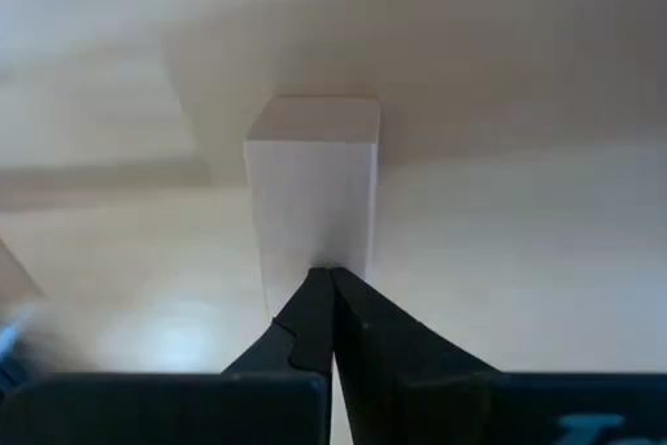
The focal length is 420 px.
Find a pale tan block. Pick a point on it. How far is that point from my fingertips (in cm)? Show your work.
Where the fingertips would meet: at (325, 288), depth: about 11.0 cm
Pale tan block: at (313, 138), depth: about 9.4 cm
Forward = object depth - fingertip depth = 9.4 - 11.0 = -1.6 cm
Right of the fingertips: about -0.4 cm
Down from the fingertips: about -3.6 cm
Total distance = sqrt(forward^2 + right^2 + down^2) = sqrt((-1.6)^2 + (-0.4)^2 + (-3.6)^2) = 4.0 cm
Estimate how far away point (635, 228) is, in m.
0.116
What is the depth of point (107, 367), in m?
0.220
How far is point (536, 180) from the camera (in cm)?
11.4
